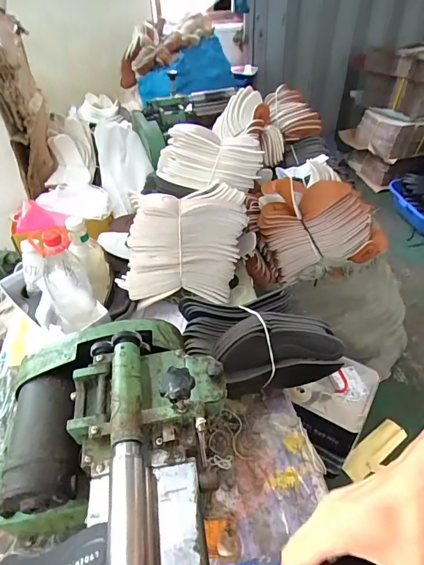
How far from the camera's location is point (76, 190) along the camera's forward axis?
109.8 cm

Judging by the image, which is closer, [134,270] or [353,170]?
[134,270]

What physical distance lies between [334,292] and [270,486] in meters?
0.63

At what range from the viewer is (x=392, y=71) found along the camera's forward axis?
2074 mm

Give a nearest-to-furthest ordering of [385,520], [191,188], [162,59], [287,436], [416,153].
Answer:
[385,520] < [287,436] < [191,188] < [162,59] < [416,153]

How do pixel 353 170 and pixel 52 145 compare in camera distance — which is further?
pixel 353 170

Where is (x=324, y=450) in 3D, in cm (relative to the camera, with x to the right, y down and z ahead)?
(34.8, 52.1, 116.0)

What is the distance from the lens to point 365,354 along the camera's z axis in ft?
4.49

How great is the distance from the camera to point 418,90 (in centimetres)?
204.2

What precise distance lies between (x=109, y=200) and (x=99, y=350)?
688 mm

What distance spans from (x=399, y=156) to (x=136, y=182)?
1.84 meters

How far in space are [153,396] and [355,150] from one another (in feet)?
7.53

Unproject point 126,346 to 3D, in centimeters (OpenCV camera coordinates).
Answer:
(-11.3, 8.4, 49.3)

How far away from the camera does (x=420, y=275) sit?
73.97 inches

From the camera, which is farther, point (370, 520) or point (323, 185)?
point (323, 185)

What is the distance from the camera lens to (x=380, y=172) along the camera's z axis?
7.744 feet

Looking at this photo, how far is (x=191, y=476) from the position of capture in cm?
42.5

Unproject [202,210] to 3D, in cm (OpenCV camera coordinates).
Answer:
(-2.2, -15.8, 82.0)

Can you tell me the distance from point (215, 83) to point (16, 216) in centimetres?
129.8

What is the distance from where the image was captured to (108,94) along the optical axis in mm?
2316

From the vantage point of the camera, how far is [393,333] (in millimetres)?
1354

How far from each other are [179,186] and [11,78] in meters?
0.54

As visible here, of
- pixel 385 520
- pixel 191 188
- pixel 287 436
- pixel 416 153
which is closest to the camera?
pixel 385 520
